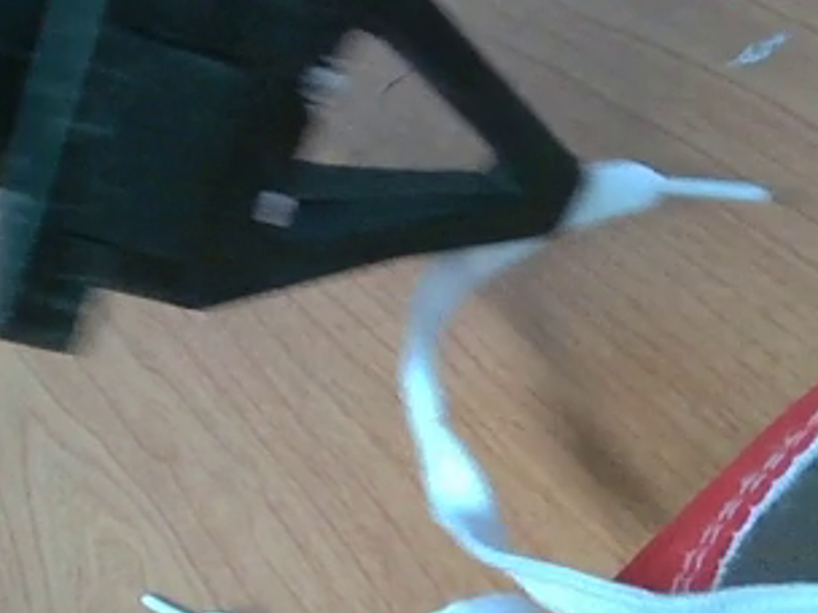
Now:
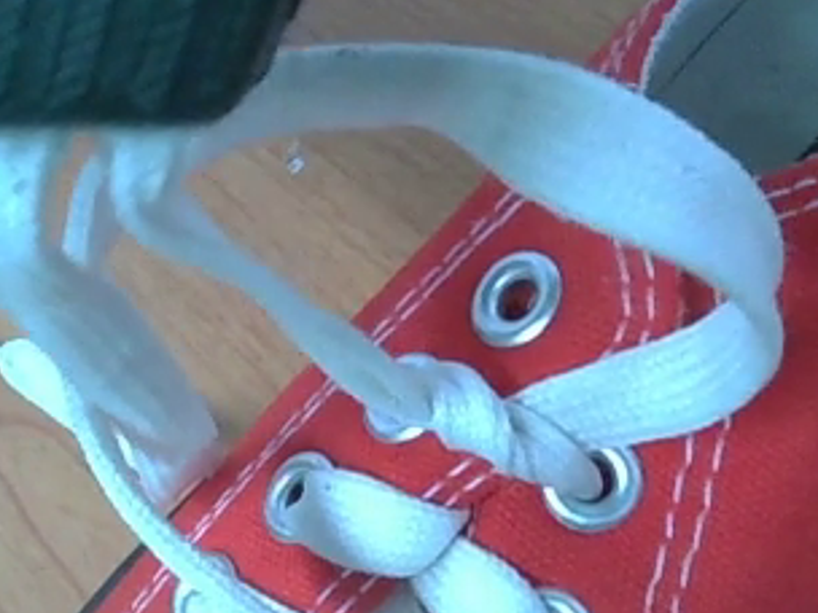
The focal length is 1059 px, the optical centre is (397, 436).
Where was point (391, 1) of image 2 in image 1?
[545, 330]
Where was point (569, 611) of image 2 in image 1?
out of view
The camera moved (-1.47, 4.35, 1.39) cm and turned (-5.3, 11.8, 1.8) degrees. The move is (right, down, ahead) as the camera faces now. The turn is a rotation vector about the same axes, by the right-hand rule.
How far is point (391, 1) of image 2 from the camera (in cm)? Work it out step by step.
Same point in image 1: (545, 330)
Lens distortion: small
With the camera's turn undone = (545, 330) rotated by (5.3, -11.8, -1.8) degrees = (321, 229)
Disparity in y = 229 - 1 = 228 px
Pixels from centre = 229 - 436 = -207 px
Depth = (focal length * move down - pixels from centre * move ahead) / disparity = (1059 * 4.35 - (-207) * 1.39) / 228 = (4606.65 - (-287.73)) / 228 = 4894.38 / 228 = 21.5 cm
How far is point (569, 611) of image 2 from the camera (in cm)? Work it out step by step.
Same point in image 1: out of view, so can't triangulate
Depth by eye ~ 10.0 cm
